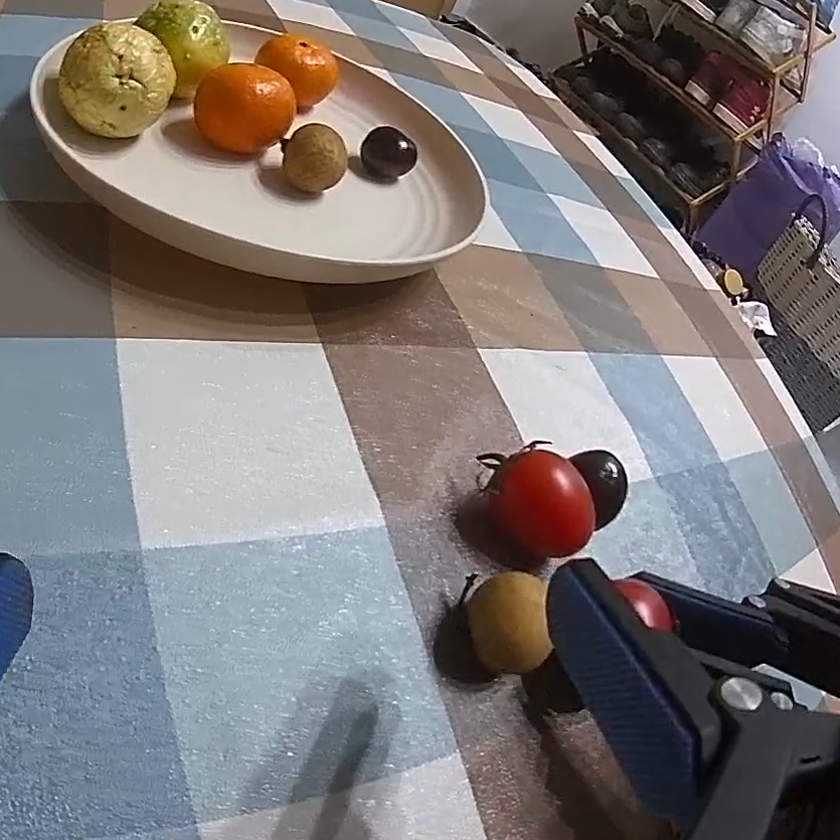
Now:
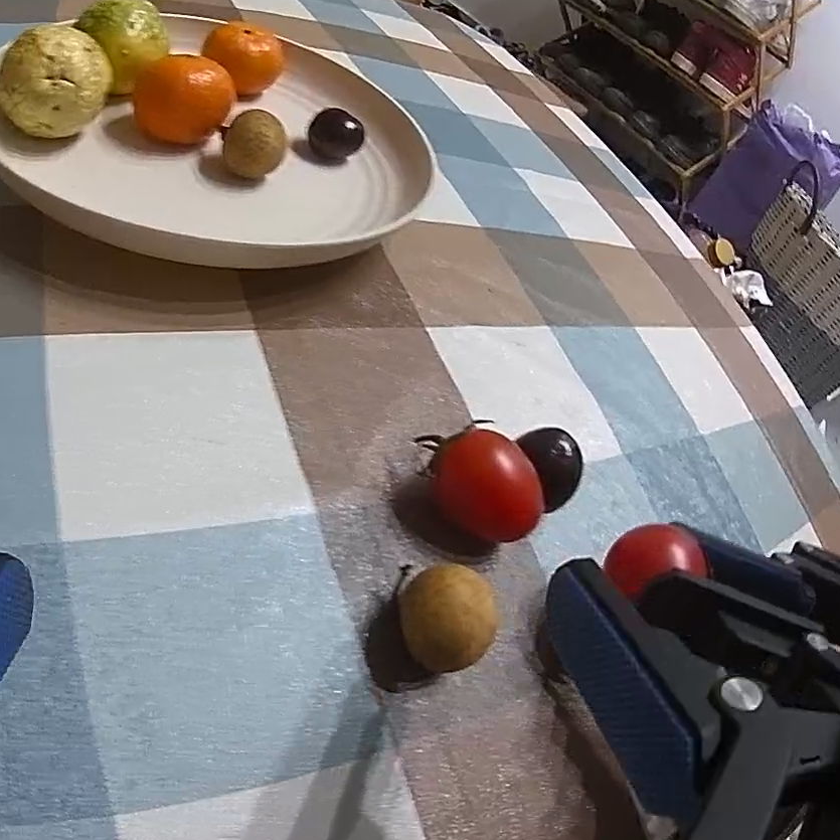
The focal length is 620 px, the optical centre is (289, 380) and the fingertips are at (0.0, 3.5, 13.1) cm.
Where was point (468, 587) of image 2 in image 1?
[534, 596]
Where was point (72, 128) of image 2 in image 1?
[135, 129]
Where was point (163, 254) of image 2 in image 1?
[230, 262]
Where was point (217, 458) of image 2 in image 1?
[289, 468]
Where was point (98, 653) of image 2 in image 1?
[179, 661]
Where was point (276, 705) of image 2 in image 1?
[351, 711]
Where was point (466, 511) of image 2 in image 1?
[525, 526]
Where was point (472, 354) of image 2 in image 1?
[519, 376]
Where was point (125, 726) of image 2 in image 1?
[208, 735]
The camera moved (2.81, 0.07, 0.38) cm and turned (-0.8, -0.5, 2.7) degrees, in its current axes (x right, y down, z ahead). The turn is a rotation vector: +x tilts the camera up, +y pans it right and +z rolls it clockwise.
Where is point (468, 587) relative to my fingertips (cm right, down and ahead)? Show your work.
Match in image 1: (534, 596)
Lens distortion: too large to triangulate
Estimated depth ≈ 17.1 cm
Right of the camera ≈ 5.3 cm
Down from the camera ≈ 6.1 cm
From the fingertips = (right, down, depth) - fingertips = (5.3, 6.1, 17.1) - (0.0, 3.5, 13.1) = (5.3, 2.6, 4.0) cm
Between the fingers? no
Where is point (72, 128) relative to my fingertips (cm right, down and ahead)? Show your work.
Match in image 1: (135, 129)
Lens distortion: too large to triangulate
Estimated depth ≈ 27.6 cm
Right of the camera ≈ -10.7 cm
Down from the camera ≈ -12.5 cm
From the fingertips = (right, down, depth) - fingertips = (-10.7, -12.5, 27.6) - (0.0, 3.5, 13.1) = (-10.7, -16.0, 14.5) cm
Between the fingers? no
